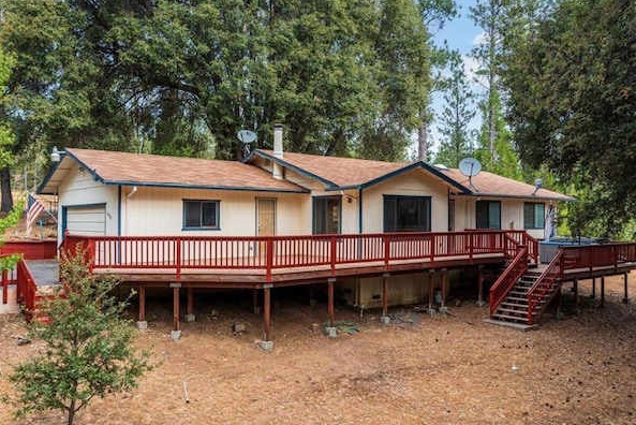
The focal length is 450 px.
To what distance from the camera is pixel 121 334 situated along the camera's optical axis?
5.97 meters

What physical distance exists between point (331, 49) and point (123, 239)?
19.4m

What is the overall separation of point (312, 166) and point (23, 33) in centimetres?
1386

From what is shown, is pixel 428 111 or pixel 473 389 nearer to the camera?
pixel 473 389

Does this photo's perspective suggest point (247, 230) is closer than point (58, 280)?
No

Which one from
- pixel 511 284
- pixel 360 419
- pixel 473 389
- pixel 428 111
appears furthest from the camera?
pixel 428 111

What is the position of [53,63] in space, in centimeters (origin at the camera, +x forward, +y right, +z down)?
(1987, -1152, -646)

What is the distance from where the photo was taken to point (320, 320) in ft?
40.9

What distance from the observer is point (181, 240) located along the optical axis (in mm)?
10303

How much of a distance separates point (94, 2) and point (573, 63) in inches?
879

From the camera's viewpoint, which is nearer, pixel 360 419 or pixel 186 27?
pixel 360 419

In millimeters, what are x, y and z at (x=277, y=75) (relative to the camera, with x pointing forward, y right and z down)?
(23656, -2126, -7158)

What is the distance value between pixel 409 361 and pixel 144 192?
8123mm

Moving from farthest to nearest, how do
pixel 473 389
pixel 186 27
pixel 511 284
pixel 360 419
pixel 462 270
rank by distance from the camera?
pixel 186 27 > pixel 462 270 > pixel 511 284 > pixel 473 389 > pixel 360 419

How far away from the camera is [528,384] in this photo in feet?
29.3

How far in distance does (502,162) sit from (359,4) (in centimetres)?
1480

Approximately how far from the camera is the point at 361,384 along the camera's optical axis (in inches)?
340

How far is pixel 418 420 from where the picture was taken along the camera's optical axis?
7.33 meters

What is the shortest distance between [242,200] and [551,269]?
9769 millimetres

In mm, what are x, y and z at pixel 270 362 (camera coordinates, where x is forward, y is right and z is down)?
(9528, -997, 3171)

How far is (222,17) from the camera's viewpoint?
2305 cm

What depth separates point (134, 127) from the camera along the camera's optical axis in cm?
2513

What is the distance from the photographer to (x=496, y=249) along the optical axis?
15011 mm
